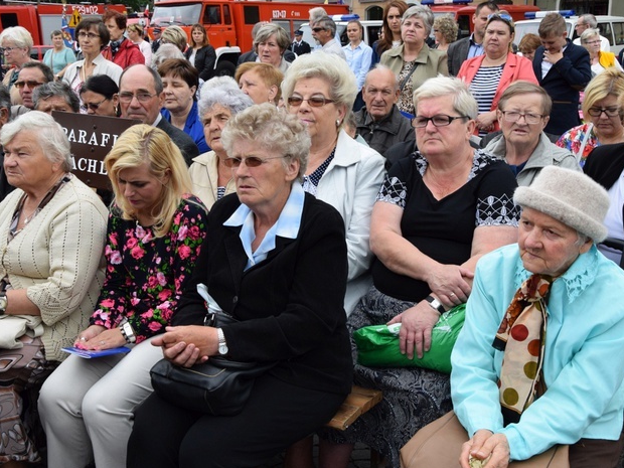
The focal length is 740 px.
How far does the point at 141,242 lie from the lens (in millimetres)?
3597

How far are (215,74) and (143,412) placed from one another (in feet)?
29.6

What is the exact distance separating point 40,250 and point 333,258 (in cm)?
163

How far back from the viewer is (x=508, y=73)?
631 centimetres

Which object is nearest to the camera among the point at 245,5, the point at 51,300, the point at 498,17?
the point at 51,300

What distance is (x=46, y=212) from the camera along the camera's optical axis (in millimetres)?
3810

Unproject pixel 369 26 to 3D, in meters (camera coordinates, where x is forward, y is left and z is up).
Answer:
(20.06, -1.58, 5.64)

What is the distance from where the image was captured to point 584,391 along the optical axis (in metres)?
2.58

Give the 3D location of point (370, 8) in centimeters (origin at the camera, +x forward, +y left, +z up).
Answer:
(3372, -270, 1032)

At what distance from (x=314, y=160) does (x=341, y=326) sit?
119cm

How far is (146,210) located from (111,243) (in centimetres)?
24

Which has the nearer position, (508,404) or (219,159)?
(508,404)

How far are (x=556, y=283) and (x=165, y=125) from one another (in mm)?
3423

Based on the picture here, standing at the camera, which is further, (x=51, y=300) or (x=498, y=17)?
(x=498, y=17)

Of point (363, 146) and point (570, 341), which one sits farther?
point (363, 146)

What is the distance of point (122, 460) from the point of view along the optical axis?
3304 millimetres

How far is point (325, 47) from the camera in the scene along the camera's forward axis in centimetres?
939

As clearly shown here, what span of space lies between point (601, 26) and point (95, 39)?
14.5m

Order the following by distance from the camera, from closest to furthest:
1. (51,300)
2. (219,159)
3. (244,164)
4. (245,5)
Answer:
(244,164), (51,300), (219,159), (245,5)

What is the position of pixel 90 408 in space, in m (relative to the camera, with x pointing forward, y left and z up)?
(3.26, 0.97, -0.76)

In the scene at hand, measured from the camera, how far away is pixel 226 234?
321 centimetres

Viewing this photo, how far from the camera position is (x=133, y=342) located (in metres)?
3.56

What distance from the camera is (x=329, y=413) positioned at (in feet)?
10.1
